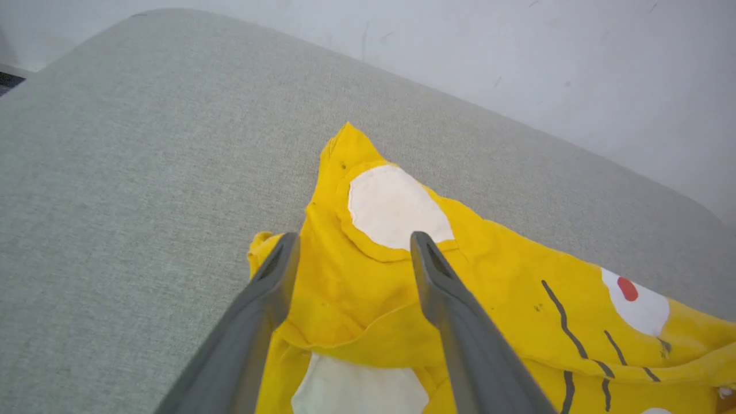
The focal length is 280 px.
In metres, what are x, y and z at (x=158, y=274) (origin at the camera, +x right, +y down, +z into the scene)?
(-0.113, 0.041, 0.151)

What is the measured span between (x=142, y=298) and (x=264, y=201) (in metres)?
0.084

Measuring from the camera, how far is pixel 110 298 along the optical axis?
0.458 ft

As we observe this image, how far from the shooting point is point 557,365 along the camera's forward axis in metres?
0.176

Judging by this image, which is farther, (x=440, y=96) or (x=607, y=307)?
(x=440, y=96)

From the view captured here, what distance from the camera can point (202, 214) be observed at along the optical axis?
0.176 meters

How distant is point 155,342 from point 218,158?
0.122 metres

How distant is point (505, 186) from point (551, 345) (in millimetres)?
147

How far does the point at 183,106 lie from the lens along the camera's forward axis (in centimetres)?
22.9

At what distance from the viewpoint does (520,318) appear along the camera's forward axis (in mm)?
190

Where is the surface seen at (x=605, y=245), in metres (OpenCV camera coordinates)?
(0.233, 0.046, 0.269)

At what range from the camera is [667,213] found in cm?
35.8

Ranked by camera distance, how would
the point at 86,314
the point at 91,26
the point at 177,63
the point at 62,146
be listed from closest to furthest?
the point at 86,314, the point at 62,146, the point at 177,63, the point at 91,26

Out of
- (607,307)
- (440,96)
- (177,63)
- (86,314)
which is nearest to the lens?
(86,314)

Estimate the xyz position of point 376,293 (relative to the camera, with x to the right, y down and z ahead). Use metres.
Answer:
(0.006, 0.054, 0.161)

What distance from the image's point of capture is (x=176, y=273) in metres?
0.154

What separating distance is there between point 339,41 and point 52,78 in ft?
1.371

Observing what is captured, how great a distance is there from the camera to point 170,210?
6.79 inches

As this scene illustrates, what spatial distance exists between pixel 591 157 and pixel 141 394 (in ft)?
1.709

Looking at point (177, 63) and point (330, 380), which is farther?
point (177, 63)

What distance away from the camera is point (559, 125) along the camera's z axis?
60.0 centimetres
